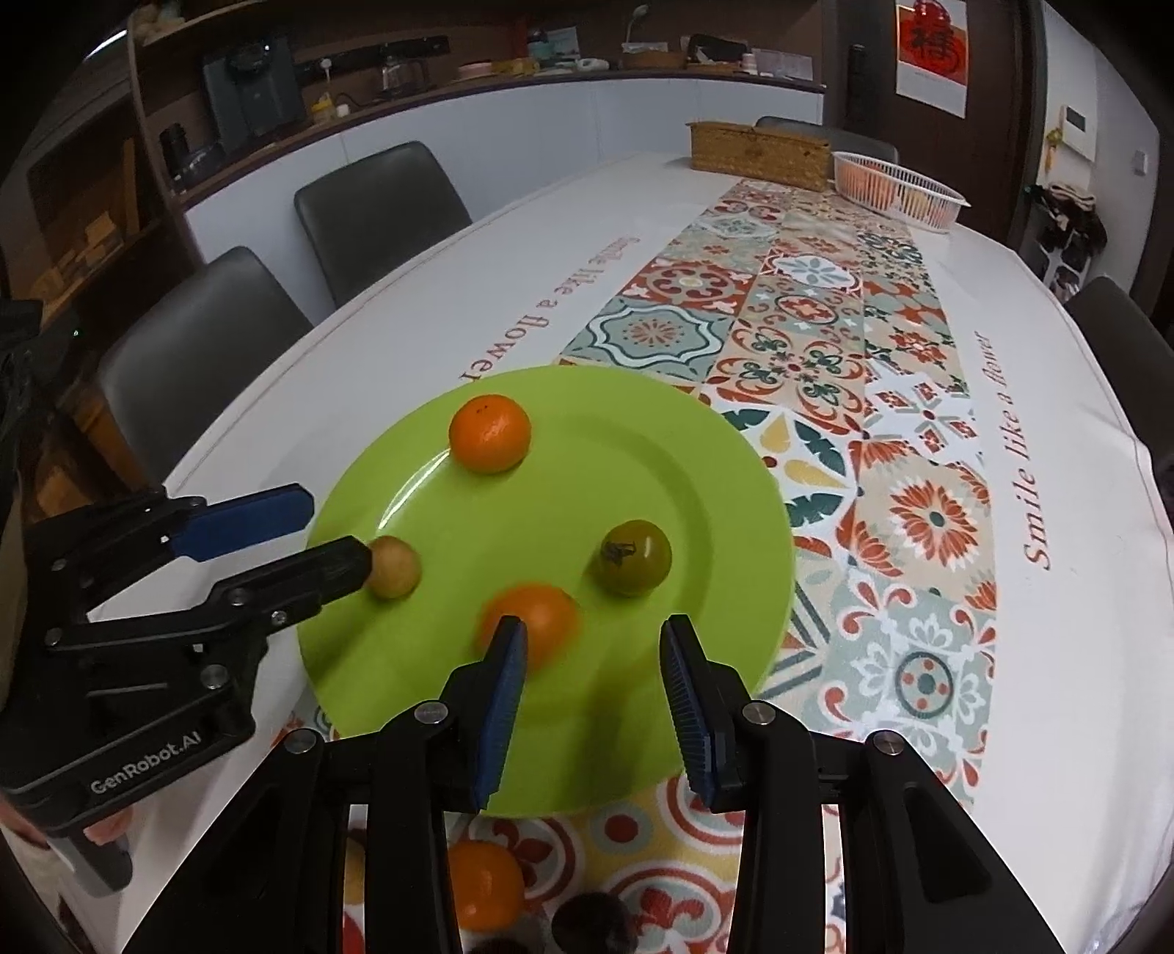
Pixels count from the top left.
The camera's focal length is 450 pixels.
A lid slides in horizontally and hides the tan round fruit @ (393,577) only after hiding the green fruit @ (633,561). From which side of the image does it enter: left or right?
right
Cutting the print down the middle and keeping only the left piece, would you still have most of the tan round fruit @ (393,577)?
yes
